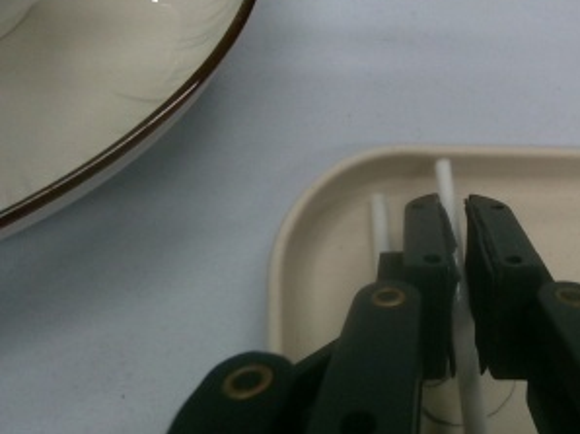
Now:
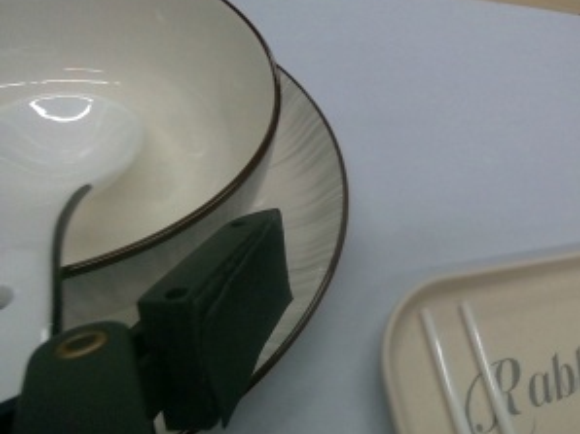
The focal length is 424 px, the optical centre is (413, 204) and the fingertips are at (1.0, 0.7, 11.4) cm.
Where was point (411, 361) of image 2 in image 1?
[337, 263]
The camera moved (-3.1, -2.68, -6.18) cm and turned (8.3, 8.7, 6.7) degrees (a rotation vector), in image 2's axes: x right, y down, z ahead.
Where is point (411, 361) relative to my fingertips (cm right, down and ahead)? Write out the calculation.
Same point in image 1: (337, 263)
Lens distortion: small
Without the rotation = (337, 263) rotated by (-8.3, -8.7, -6.7) degrees = (276, 344)
Disparity in x = 276 − 411 = -135 px
Pixels from centre = 276 − 413 = -137 px
Depth = (focal length × move right − pixels from centre × move ahead) ÷ disparity = (424 × (-3.1) − (-137) × (-6.18)) ÷ (-135) = (-1314.4 − 846.66) ÷ (-135) = -2161.06 ÷ (-135) = 16.0 cm
Right of the camera = (x − centre x) × depth ÷ focal length = (411 − 413) × 16.0 ÷ 424 = -0.1 cm
Down from the camera = (y − centre y) × depth ÷ focal length = (361 − 204) × 16.0 ÷ 424 = 5.9 cm
Offset = (right, down, depth) − fingertips = (-0.1, 5.9, 16.0) − (1.0, 0.7, 11.4) = (-1.1, 5.2, 4.6) cm
Between the fingers? no
